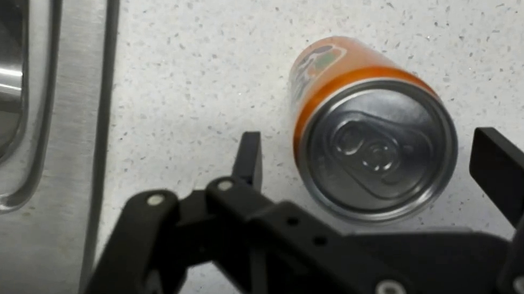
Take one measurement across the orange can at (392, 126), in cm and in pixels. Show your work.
True size ~ 5.3 cm
Edge pixels: (293, 133), (453, 122)
Size in the image = sqrt((453 - 293)**2 + (133 - 122)**2) = 160 px
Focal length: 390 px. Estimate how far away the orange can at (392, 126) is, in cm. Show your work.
Distance = focal length * true size / size in the image = 390 * 5.3 / 160 = 12.9 cm
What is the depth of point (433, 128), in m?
0.130
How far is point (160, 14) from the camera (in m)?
0.218
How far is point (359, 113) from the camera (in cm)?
12.8
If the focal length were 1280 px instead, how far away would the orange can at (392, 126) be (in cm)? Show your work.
Distance = focal length * true size / size in the image = 1280 * 5.3 / 160 = 42.4 cm
